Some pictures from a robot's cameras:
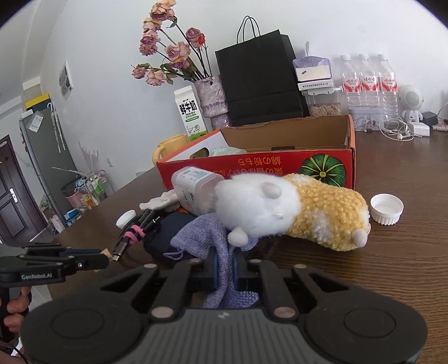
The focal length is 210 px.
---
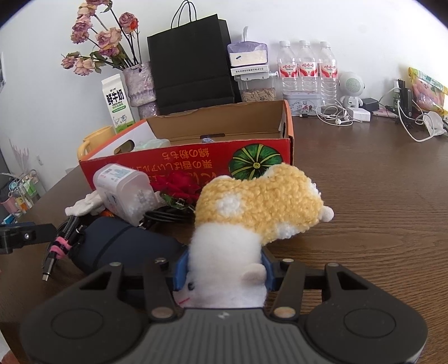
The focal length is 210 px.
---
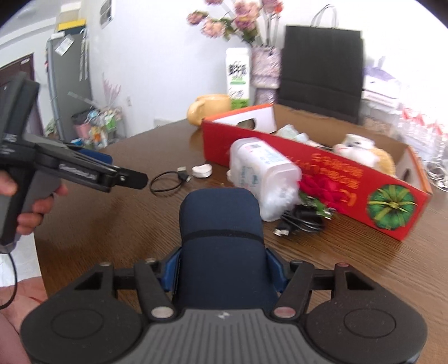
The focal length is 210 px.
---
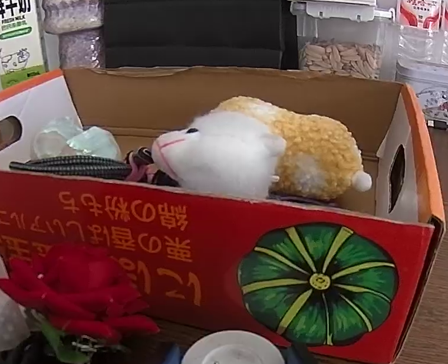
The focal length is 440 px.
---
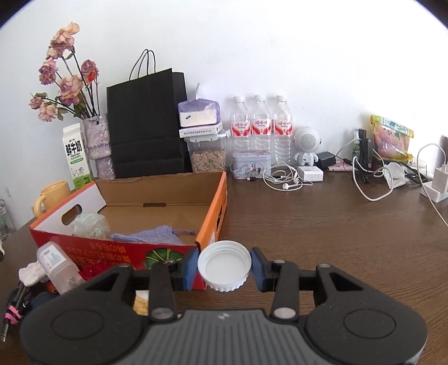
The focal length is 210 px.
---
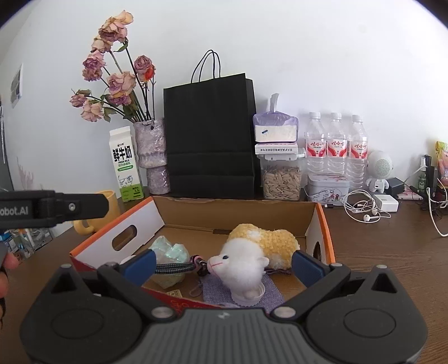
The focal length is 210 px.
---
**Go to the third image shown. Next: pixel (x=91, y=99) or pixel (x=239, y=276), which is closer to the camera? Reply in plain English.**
I'd say pixel (x=239, y=276).

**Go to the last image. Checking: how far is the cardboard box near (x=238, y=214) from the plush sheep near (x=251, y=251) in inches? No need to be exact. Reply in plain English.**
Just about 6 in.

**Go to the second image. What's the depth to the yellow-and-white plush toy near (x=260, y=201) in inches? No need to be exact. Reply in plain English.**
I'd estimate 5 in.

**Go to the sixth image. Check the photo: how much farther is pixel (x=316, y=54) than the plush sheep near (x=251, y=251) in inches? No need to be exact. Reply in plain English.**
It's 8 in farther away.

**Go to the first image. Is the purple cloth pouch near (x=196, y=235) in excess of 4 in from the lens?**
yes

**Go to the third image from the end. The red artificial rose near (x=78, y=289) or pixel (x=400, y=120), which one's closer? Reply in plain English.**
Going with the red artificial rose near (x=78, y=289).

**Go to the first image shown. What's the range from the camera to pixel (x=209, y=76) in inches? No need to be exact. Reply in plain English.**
Roughly 25 in.

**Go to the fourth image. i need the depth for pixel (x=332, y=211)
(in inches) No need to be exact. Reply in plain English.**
Its depth is about 5 in.

